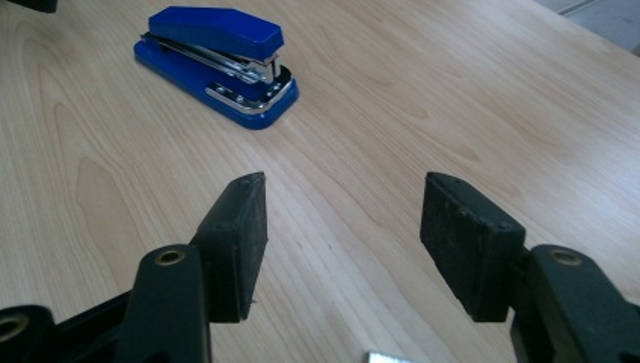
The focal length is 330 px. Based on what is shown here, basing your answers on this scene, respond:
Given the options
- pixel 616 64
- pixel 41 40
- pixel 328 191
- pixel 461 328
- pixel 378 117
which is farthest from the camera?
pixel 616 64

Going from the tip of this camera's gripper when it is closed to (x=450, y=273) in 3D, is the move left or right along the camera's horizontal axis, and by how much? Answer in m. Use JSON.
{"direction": "right", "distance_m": 0.026}

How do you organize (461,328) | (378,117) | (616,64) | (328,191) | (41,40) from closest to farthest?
(461,328) → (328,191) → (378,117) → (41,40) → (616,64)

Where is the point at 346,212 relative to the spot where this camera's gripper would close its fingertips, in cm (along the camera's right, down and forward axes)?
(0.8, 1.0, 8.9)

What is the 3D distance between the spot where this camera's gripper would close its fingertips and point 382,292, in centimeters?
8.5

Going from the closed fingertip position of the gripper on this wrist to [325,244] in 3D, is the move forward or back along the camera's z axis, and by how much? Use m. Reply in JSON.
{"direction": "forward", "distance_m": 0.076}

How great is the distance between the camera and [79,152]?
0.212 m

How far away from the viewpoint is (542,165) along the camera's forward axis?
0.233 meters

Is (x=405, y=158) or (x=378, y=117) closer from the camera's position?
(x=405, y=158)

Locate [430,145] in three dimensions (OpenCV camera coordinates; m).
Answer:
(0.081, -0.026, 0.236)

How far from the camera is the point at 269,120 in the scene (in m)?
0.232

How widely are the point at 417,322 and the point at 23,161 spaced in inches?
10.05

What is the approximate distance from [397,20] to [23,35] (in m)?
0.332

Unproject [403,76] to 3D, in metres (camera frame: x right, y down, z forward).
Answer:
(0.072, -0.090, 0.277)

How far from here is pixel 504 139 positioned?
0.245m

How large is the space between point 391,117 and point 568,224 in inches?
5.33

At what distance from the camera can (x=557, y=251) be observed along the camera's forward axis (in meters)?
0.069

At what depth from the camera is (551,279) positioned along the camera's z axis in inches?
2.43

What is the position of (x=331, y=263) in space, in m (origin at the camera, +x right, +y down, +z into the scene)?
(0.007, 0.045, 0.183)

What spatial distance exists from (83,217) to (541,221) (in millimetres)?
278

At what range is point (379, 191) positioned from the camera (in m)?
0.212

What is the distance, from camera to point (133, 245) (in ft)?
0.592

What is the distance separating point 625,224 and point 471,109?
0.125 m

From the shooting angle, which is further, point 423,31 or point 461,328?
point 423,31

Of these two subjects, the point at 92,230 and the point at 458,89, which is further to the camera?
the point at 458,89

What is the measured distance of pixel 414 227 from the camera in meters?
0.199

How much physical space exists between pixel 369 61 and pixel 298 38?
0.068 meters
